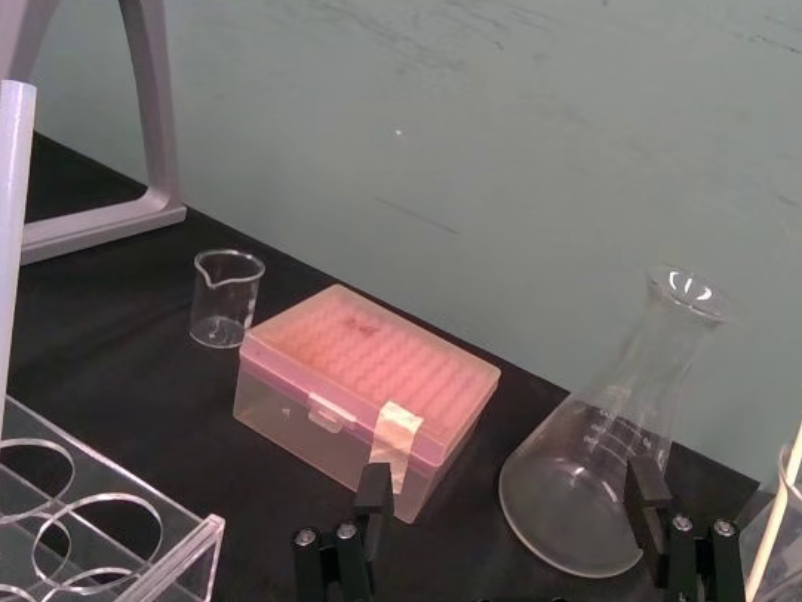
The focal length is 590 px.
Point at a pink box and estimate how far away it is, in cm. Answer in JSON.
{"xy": [322, 369], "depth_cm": 28.6}
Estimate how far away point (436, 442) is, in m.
0.262
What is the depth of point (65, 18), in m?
0.793
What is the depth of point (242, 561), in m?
0.241
